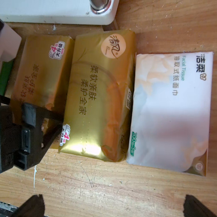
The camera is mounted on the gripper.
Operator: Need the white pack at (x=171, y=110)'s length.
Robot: Best guess, 12.9 cm.
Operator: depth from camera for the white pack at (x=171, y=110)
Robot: I'd estimate 16.2 cm.
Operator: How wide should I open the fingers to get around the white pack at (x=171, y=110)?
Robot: Roughly 8.6 cm.
